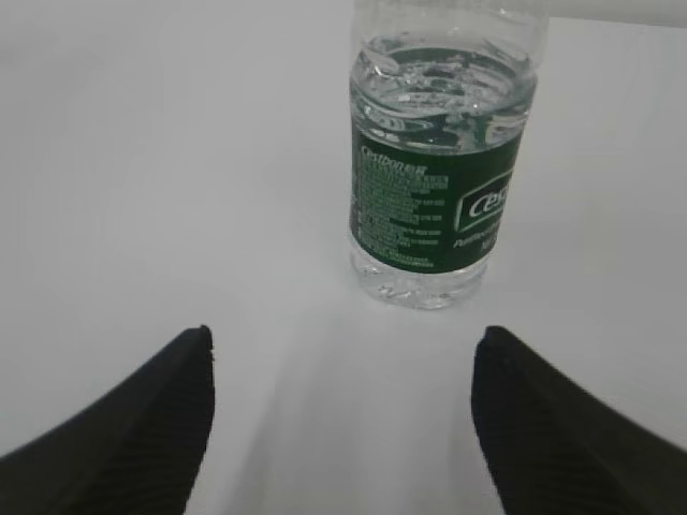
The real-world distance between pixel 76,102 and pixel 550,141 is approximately 29.5 cm.
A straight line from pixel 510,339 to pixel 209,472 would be 11.3 cm long.
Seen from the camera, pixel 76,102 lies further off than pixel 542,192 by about 7.1 cm.
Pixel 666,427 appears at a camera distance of 17.8 cm.
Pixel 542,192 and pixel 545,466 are 20.9 cm apart.
